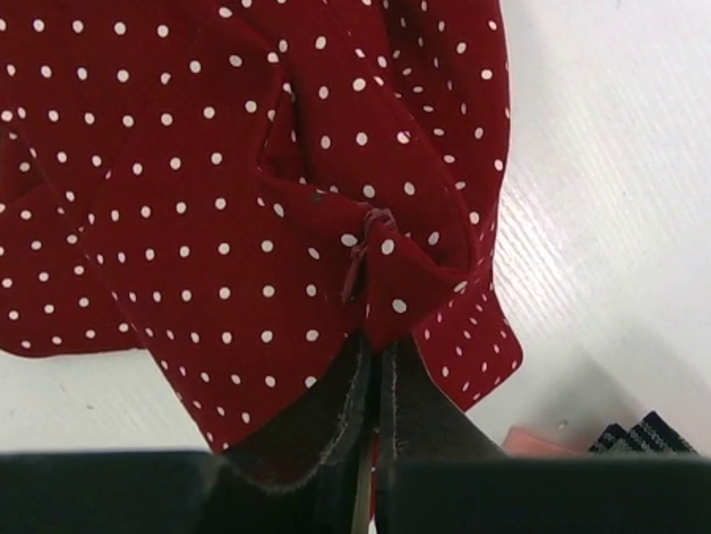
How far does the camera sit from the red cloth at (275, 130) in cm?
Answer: I'd say 19.1 cm.
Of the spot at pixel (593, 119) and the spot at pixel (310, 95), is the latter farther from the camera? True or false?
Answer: false
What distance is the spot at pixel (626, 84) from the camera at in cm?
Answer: The depth is 23.8 cm.
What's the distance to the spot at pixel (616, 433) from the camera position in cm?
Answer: About 23.2 cm from the camera.
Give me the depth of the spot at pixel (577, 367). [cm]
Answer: Roughly 26.2 cm.
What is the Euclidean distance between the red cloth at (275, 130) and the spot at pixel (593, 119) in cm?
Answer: roughly 13.0 cm
